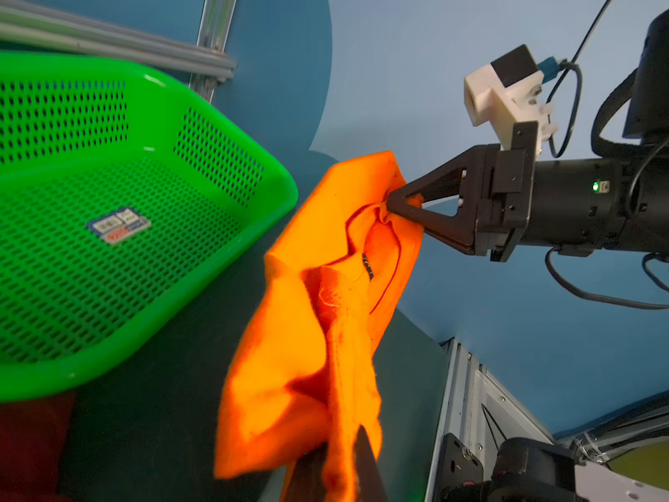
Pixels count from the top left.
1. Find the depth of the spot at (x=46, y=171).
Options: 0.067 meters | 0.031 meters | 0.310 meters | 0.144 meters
0.310 meters
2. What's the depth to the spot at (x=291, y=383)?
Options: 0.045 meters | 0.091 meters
0.091 meters
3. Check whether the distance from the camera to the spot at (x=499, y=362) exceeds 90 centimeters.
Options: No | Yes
No
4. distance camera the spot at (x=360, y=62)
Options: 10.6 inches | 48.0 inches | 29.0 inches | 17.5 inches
17.5 inches
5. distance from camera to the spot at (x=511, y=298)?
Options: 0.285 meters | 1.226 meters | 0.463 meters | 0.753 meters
0.463 meters
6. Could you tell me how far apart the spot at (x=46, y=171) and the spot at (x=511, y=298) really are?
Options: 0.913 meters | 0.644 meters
0.644 meters
